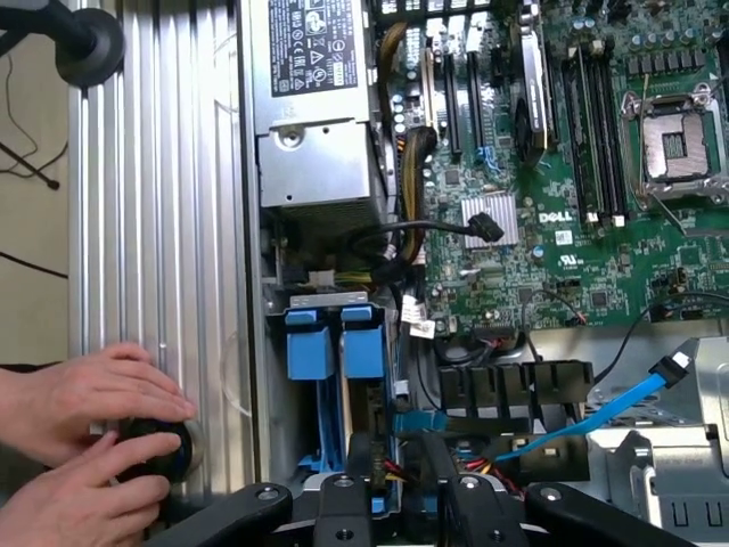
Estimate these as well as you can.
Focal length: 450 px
**From the camera, how far is the surface at (272, 278)? In millimeters, please. Reply in plain English.**
The camera is separated from the surface at (272, 278) by 269 mm.

**Which is farther away in this picture, the surface at (178, 351) or the surface at (271, 245)? Reply in plain English.**
Of the pair the surface at (178, 351) and the surface at (271, 245), the one farther out is the surface at (178, 351).

**If I'm looking through this camera, how far away is the surface at (236, 514)? In millimeters, please. Reply in plain English.**
The surface at (236, 514) sits 87 mm from the camera.

**Find the depth of the surface at (402, 299). In millimeters, please. Reply in plain English.**
Relative to the camera, the surface at (402, 299) sits at a depth of 349 mm.

**Please tell me the depth of the surface at (583, 185) as seen from the camera. In millimeters, please. Reply in plain English.**
Along the camera's viewing axis, the surface at (583, 185) is 368 mm out.

